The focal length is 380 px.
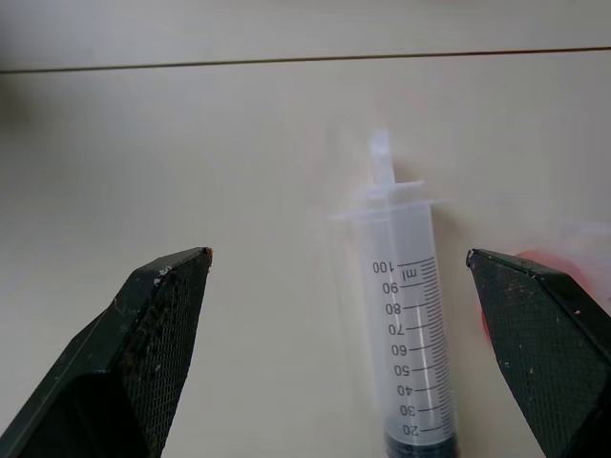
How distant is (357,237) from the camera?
7.93 inches

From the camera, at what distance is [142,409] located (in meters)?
0.062

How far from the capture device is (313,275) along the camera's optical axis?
0.200 m

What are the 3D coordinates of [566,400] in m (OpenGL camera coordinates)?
(0.046, -0.030, -0.065)

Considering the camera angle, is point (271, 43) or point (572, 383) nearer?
point (572, 383)

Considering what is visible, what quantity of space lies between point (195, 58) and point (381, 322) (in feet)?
0.535

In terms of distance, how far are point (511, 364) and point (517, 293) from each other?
0.65 inches

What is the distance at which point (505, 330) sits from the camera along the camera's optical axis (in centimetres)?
8.5

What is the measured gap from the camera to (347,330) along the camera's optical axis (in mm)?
203

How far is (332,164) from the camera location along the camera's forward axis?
0.199m

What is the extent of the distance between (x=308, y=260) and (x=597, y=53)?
20.6cm

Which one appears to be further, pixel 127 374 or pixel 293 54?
pixel 293 54

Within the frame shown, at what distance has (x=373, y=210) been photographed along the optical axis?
0.178 m

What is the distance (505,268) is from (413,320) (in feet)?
0.320

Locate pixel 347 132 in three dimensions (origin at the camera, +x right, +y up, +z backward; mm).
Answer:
(23, 53, -200)

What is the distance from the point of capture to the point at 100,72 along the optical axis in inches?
7.41

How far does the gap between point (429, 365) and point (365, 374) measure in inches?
1.58

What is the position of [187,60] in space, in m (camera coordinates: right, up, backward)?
(-0.060, 0.088, -0.192)

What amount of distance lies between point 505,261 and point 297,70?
0.506ft

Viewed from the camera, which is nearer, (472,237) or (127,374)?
(127,374)

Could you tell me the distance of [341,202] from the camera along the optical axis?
20.0 cm
